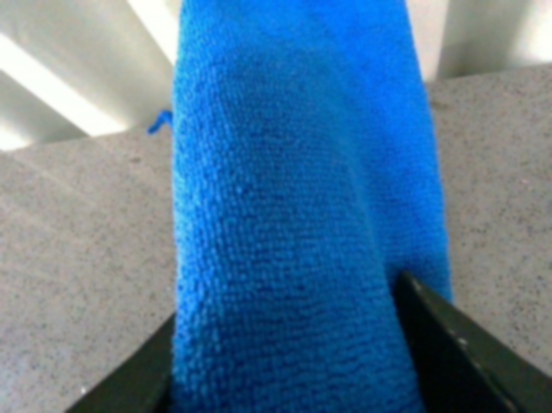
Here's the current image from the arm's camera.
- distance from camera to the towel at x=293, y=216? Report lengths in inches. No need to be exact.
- 3 inches
